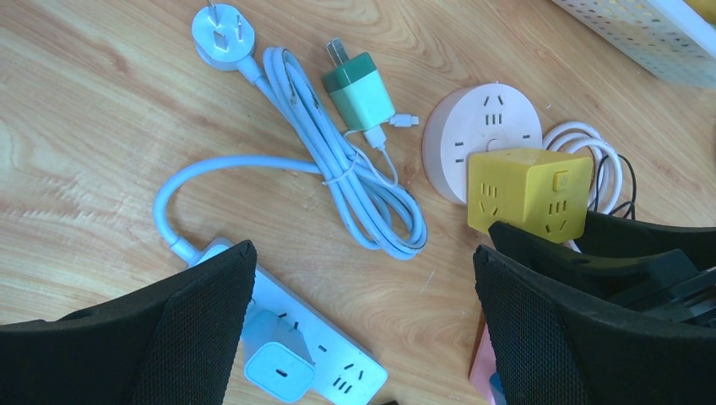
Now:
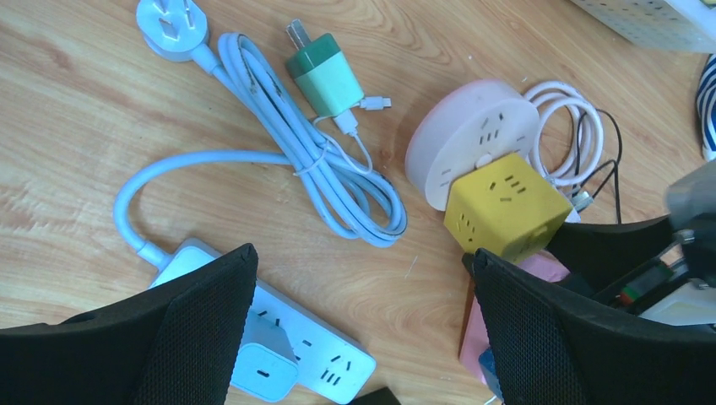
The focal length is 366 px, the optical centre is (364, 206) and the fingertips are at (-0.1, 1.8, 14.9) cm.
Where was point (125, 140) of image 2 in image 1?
[169, 140]
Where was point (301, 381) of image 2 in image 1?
[314, 387]
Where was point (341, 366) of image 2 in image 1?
[354, 375]
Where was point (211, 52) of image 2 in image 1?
[256, 64]
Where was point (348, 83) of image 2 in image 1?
[381, 100]
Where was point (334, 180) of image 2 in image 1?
[361, 191]
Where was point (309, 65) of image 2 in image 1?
[346, 81]
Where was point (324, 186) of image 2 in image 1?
[351, 196]
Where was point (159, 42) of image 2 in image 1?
[210, 52]
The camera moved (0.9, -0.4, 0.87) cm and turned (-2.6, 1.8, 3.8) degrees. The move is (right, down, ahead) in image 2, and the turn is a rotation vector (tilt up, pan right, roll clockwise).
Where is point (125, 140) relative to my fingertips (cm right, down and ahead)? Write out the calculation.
In image 1: (169, 140)
Lens distortion: small
Corrected for the turn = (169, 140) rotated by (2.6, -1.8, -3.8) degrees = (148, 135)
Parallax in x = 148 − 125 = 23 px
Pixels from centre = 148 − 364 = -216 px
Depth = (focal length × move right − pixels from centre × move ahead) / parallax = (366 × 0.9 − (-216) × 0.87) / 23 = (329.4 − (-187.92)) / 23 = 517.32 / 23 = 22.5 cm
Right of the camera ≈ -14.9 cm
Down from the camera ≈ -4.1 cm
From the fingertips = (right, down, depth) − fingertips = (-14.9, -4.1, 22.5) − (-0.1, 1.8, 14.9) = (-14.8, -5.9, 7.6) cm
Between the fingers? no
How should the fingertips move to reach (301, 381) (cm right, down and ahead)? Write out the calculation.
In image 1: (314, 387)
Lens distortion: small
Corrected for the turn = (314, 387) rotated by (2.6, -1.8, -3.8) degrees = (315, 371)
Parallax in x = 315 − 301 = 14 px
Pixels from centre = 315 − 364 = -49 px
Depth = (focal length × move right − pixels from centre × move ahead) / parallax = (366 × 0.9 − (-49) × 0.87) / 14 = (329.4 − (-42.63)) / 14 = 372.03 / 14 = 26.6 cm
Right of the camera ≈ -4.6 cm
Down from the camera ≈ 12.9 cm
From the fingertips = (right, down, depth) − fingertips = (-4.6, 12.9, 26.6) − (-0.1, 1.8, 14.9) = (-4.5, 11.1, 11.7) cm
Between the fingers? no
